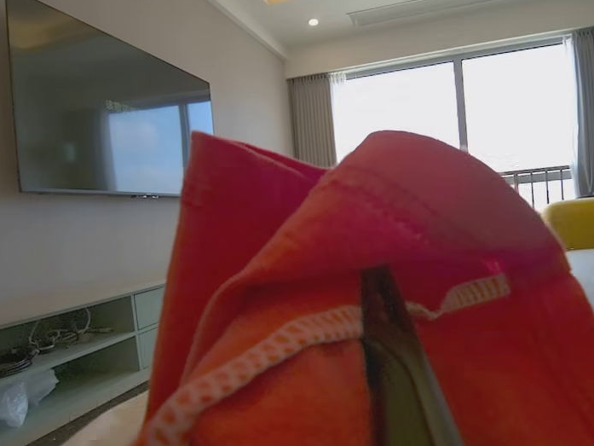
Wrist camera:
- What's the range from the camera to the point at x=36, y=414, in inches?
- 55 in.
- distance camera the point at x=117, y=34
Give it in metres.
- 2.14 m.
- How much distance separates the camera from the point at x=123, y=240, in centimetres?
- 205 cm.
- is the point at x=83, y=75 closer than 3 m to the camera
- Yes.
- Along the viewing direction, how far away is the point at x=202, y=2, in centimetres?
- 284 cm.
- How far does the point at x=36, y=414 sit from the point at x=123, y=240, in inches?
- 33 in.
